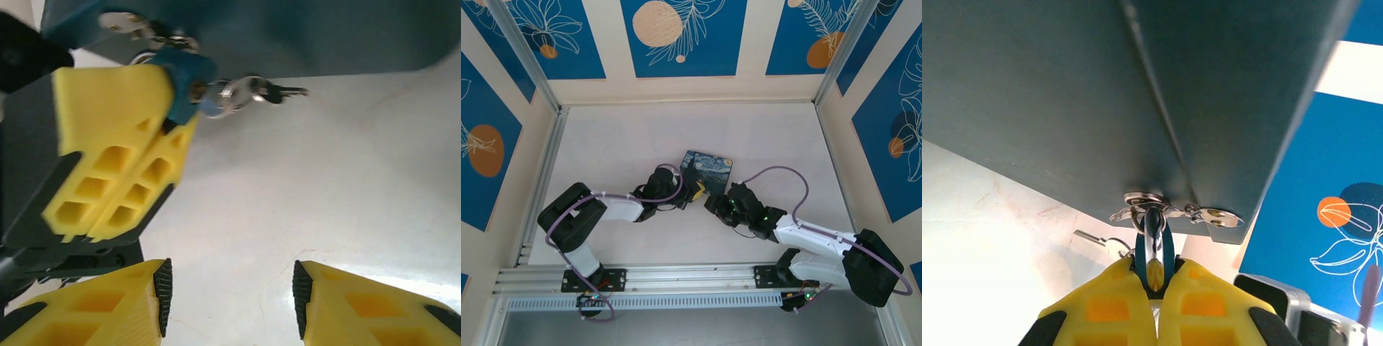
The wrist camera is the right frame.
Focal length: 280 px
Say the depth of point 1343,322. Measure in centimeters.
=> 16.5 centimeters from the camera.
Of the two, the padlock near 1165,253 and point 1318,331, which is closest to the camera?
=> Closer: the padlock near 1165,253
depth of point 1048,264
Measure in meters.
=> Close to 0.178 meters.
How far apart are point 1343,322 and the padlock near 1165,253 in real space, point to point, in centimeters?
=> They're about 15.1 centimeters apart.
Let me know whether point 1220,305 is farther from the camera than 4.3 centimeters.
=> Yes
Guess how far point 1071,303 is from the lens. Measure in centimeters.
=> Roughly 6.6 centimeters from the viewpoint.
